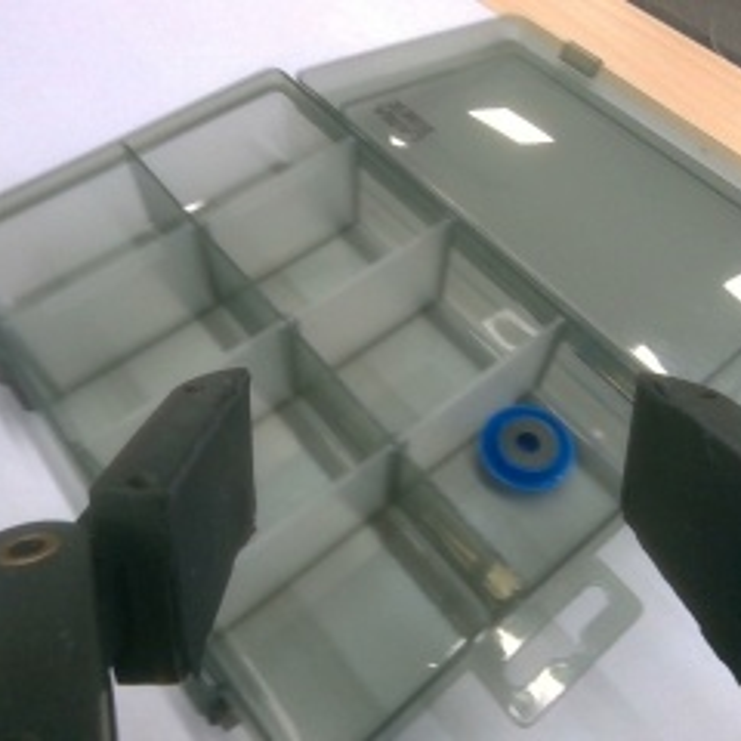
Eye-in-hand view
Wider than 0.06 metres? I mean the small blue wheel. No
